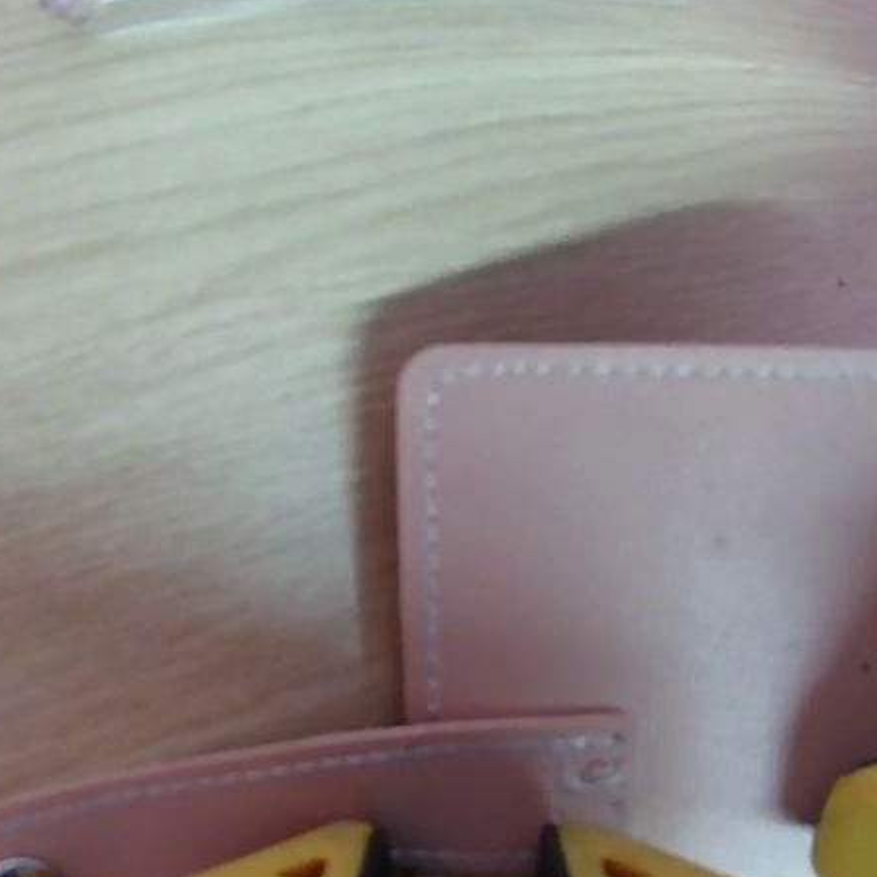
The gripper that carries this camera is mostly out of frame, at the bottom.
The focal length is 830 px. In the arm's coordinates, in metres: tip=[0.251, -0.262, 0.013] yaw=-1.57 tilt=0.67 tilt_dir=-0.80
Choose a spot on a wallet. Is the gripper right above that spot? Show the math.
Wallet: pixel (679, 562)
Going straight down, the gripper lands at: (468, 852)
Error right in the image: about 0.018 m
Error up in the image: about 0.036 m
Image right, in the arm's axes = (cos(yaw), sin(yaw)) = (cos(-1.57), sin(-1.57)) = (0.001, -1.000)
Image up, in the arm's axes = (-sin(yaw), cos(yaw)) = (1.000, 0.001)
Move = error right * image right + error up * image up = 0.018 * (0.001, -1.000) + 0.036 * (1.000, 0.001) = (0.036, -0.018) m
Goal = tip + move = (0.251, -0.262) + (0.036, -0.018) = (0.287, -0.280) m
Length of the move = sqrt(0.036^2 + (-0.018)^2) = 0.040 m
Lined up (within 0.02 m)? 0.040 >= 0.02, so no
